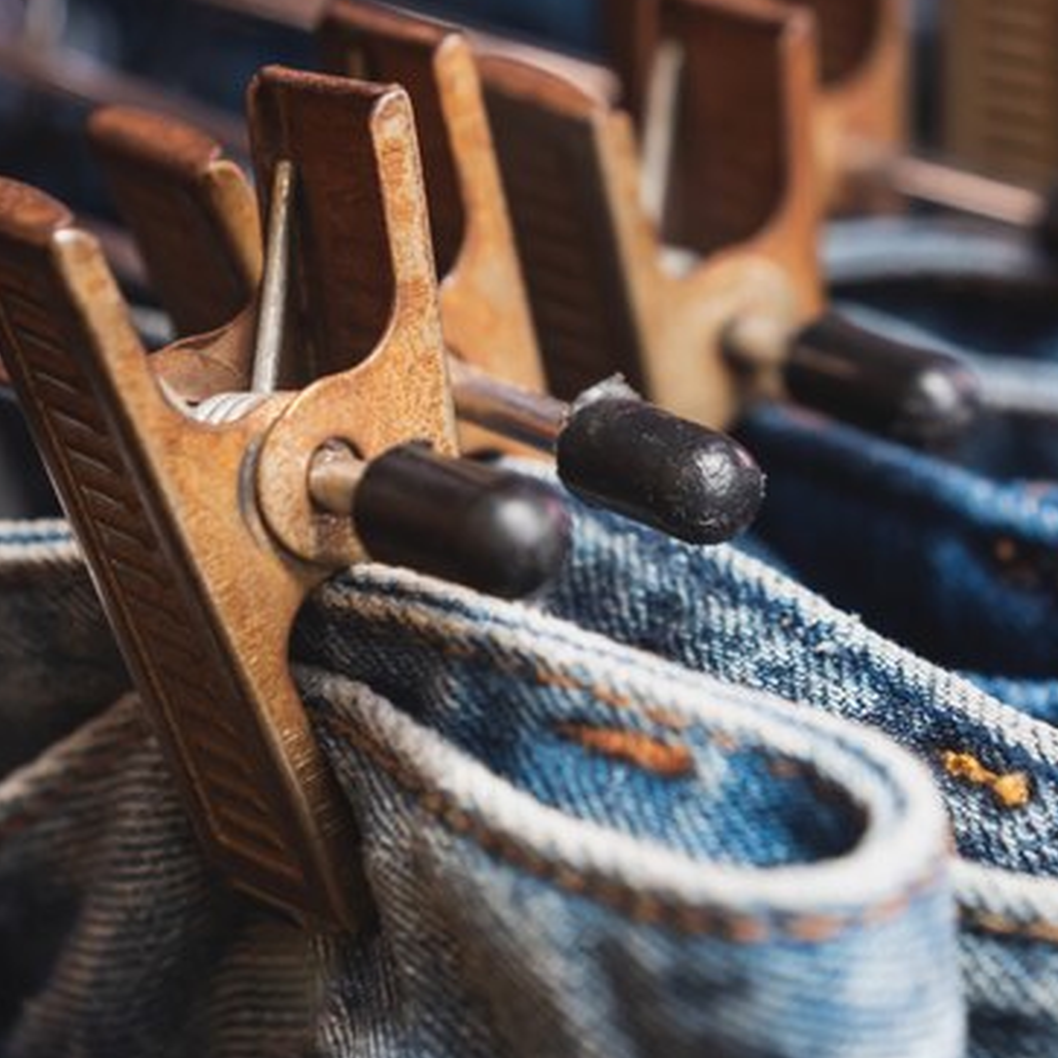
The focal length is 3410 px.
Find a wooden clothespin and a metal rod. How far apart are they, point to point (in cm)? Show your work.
Wooden clothespin: pixel (257, 459), depth ~ 21.9 cm
Metal rod: pixel (275, 281), depth ~ 23.0 cm
Offset across the image ~ 1.2 cm
Depth offset = 23.0 - 21.9 = 1.1 cm
Total distance = sqrt(offset across the image**2 + depth offset**2) = sqrt(1.2**2 + 1.1**2) = 1.6 cm
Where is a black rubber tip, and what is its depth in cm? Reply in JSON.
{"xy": [461, 520], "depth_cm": 21.3}
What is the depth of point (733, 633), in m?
0.231
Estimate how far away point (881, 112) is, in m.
0.329
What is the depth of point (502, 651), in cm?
21.5
